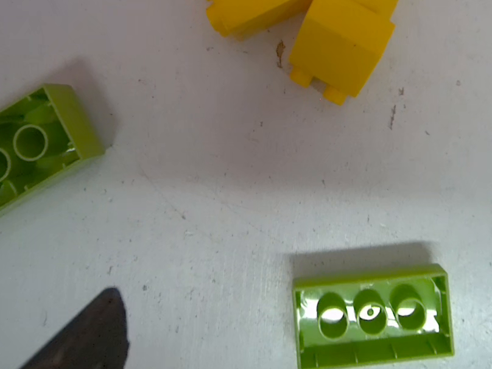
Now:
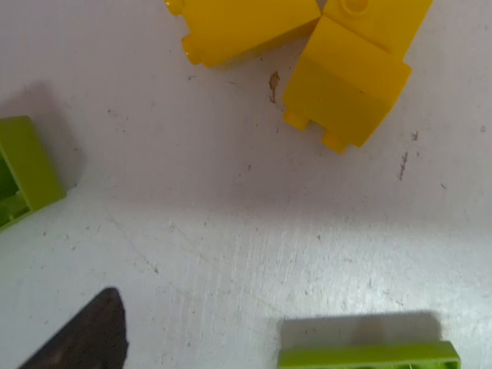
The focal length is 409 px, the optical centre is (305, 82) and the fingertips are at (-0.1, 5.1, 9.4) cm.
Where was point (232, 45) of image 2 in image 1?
[247, 13]
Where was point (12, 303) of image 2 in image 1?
[58, 250]
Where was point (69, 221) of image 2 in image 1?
[106, 177]
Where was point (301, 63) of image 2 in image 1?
[303, 27]
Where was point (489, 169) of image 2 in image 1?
[465, 117]
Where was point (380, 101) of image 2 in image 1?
[371, 52]
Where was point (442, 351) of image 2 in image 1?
[433, 270]
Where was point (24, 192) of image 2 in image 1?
[74, 143]
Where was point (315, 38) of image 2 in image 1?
[315, 3]
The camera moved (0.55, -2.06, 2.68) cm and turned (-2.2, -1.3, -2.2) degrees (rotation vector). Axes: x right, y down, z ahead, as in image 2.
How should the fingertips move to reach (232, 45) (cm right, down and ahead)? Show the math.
Same point in image 1: (247, 13)
Lens distortion: small
With the camera's turn undone = (247, 13) rotated by (2.2, 1.3, 2.2) degrees = (259, -5)
Parallax in y = -5 - 45 = -50 px
Pixels from centre = -5 - 82 = -87 px
Depth = (focal length * move down - pixels from centre * move ahead) / parallax = (409 * (-2.06) - (-87) * 2.68) / (-50) = (-842.54 - (-233.16)) / (-50) = -609.38 / (-50) = 12.2 cm
Right of the camera = (x - centre x) * depth / focal length = (232 - 305) * 12.2 / 409 = -2.2 cm
Down from the camera = (y - centre y) * depth / focal length = (45 - 82) * 12.2 / 409 = -1.1 cm
Offset = (right, down, depth) - fingertips = (-2.2, -1.1, 12.2) - (-0.1, 5.1, 9.4) = (-2.1, -6.2, 2.8) cm
Is that point where the fingertips would close? no
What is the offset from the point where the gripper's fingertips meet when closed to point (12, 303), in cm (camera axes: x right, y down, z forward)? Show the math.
Same point in image 1: (58, 250)
Lens distortion: small
With the camera's turn undone = (58, 250) rotated by (2.2, 1.3, 2.2) degrees = (68, 221)
Parallax in y = 221 - 303 = -82 px
Pixels from centre = 221 - 82 = 139 px
Depth = (focal length * move down - pixels from centre * move ahead) / parallax = (409 * (-2.06) - 139 * 2.68) / (-82) = (-842.54 - 372.52) / (-82) = -1215.06 / (-82) = 14.8 cm
Right of the camera ≈ -10.6 cm
Down from the camera ≈ 7.5 cm
Offset = (right, down, depth) - fingertips = (-10.6, 7.5, 14.8) - (-0.1, 5.1, 9.4) = (-10.5, 2.4, 5.4) cm
Is that point where the fingertips would close? no
